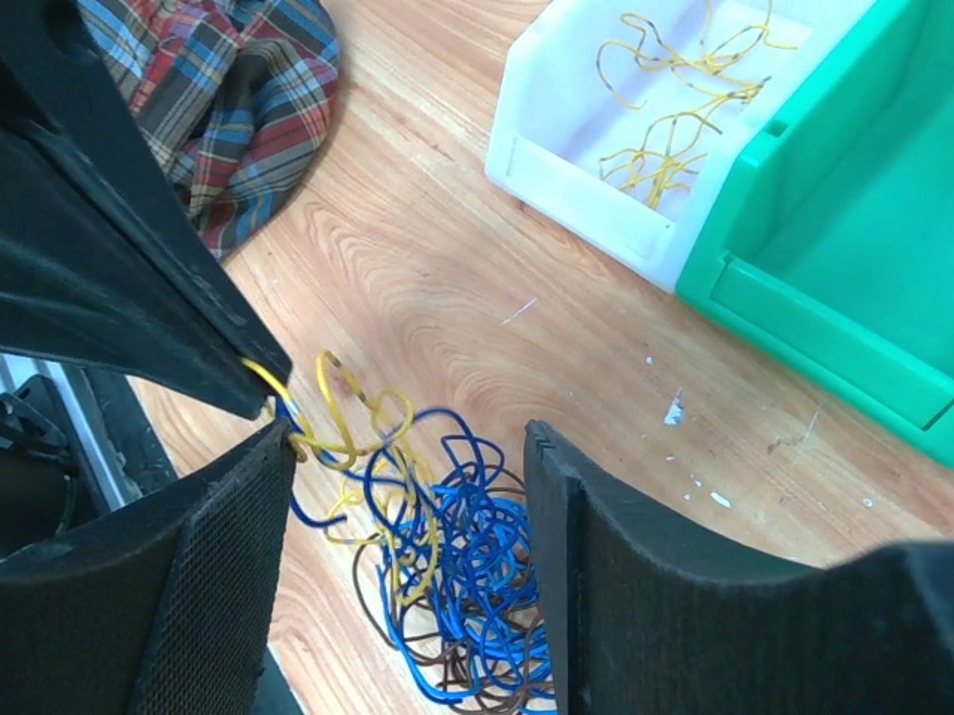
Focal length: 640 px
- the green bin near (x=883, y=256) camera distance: 28 centimetres
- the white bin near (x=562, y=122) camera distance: 35 centimetres
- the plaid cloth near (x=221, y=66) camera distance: 38 centimetres
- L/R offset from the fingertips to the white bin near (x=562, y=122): right: 7 centimetres
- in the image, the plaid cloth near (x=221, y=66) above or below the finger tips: above
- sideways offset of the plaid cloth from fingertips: left: 12 centimetres
